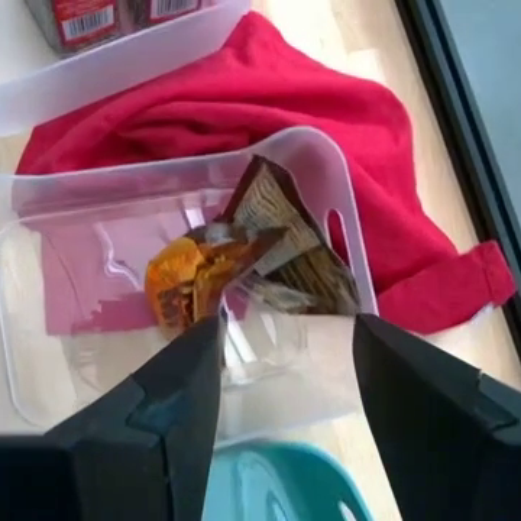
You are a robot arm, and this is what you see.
Say right or left: where are the gripper jaws relative to the brown-amber packet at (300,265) in the photo? -> left
Work out the camera-relative left/right, up/down and forward/back move that takes the brown-amber packet at (300,265) to the spot where the red cloth at (258,89) is. Measure in cm. -> 1.7 centimetres to the left, 9.8 centimetres up, 4.8 centimetres forward
Measured from the camera's view, what's the offset of the teal bin at (277,482) from the red cloth at (258,89) in left/right, up/down and forward/back? Measure in cm. -> 1.2 centimetres to the right, 22.9 centimetres down, 2.0 centimetres forward
